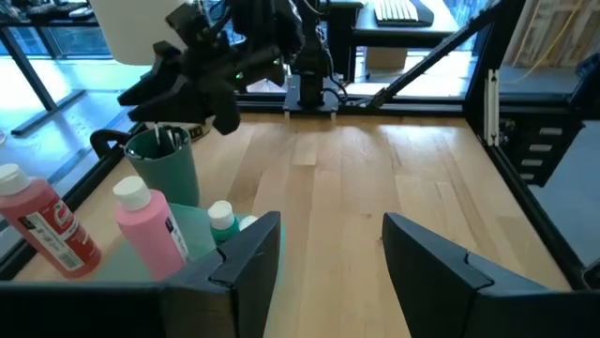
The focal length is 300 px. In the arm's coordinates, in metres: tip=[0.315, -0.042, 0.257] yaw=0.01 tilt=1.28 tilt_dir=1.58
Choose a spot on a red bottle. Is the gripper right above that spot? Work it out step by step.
Red bottle: pixel (34, 209)
Where the gripper would land: below the picture
Gap right in the picture ≈ -0.298 m
Gap up in the picture ≈ 0.159 m
Picture right, in the arm's axes = (cos(yaw), sin(yaw)) = (cos(0.01), sin(0.01)) = (1.000, 0.010)
Picture up, in the arm's axes = (-sin(yaw), cos(yaw)) = (-0.010, 1.000)
Move = gap right * picture right + gap up * picture up = -0.298 * (1.000, 0.010) + 0.159 * (-0.010, 1.000) = (-0.300, 0.156) m
New position = tip + move = (0.315, -0.042) + (-0.300, 0.156) = (0.015, 0.114) m
Distance to move = sqrt((-0.300)^2 + 0.156^2) = 0.338 m
Lined up (within 0.02 m)? 0.338 >= 0.02, so no
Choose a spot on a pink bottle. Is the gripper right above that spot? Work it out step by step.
Pink bottle: pixel (146, 222)
Where the gripper would land: below the picture
Gap right in the picture ≈ -0.163 m
Gap up in the picture ≈ 0.133 m
Picture right, in the arm's axes = (cos(yaw), sin(yaw)) = (cos(0.01), sin(0.01)) = (1.000, 0.010)
Picture up, in the arm's axes = (-sin(yaw), cos(yaw)) = (-0.010, 1.000)
Move = gap right * picture right + gap up * picture up = -0.163 * (1.000, 0.010) + 0.133 * (-0.010, 1.000) = (-0.164, 0.131) m
New position = tip + move = (0.315, -0.042) + (-0.164, 0.131) = (0.151, 0.089) m
Distance to move = sqrt((-0.164)^2 + 0.131^2) = 0.210 m
Lined up (within 0.02 m)? 0.210 >= 0.02, so no
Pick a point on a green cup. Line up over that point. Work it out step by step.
Green cup: pixel (167, 172)
Where the gripper would land: below the picture
Gap right in the picture ≈ -0.191 m
Gap up in the picture ≈ 0.248 m
Picture right, in the arm's axes = (cos(yaw), sin(yaw)) = (cos(0.01), sin(0.01)) = (1.000, 0.010)
Picture up, in the arm's axes = (-sin(yaw), cos(yaw)) = (-0.010, 1.000)
Move = gap right * picture right + gap up * picture up = -0.191 * (1.000, 0.010) + 0.248 * (-0.010, 1.000) = (-0.193, 0.246) m
New position = tip + move = (0.315, -0.042) + (-0.193, 0.246) = (0.122, 0.204) m
Distance to move = sqrt((-0.193)^2 + 0.246^2) = 0.313 m
Lined up already (within 0.02 m)? 0.313 >= 0.02, so no
